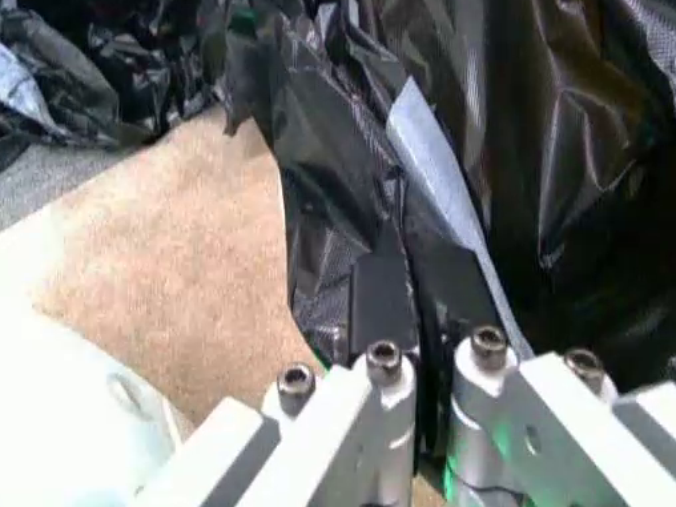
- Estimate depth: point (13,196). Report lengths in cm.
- Approx. 74.0 cm
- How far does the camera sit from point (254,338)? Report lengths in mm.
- Approx. 522 mm
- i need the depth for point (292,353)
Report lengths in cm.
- Approx. 50.1 cm
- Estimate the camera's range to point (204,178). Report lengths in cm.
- Approx. 66.9 cm
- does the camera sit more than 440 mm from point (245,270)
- Yes
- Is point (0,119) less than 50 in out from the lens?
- Yes
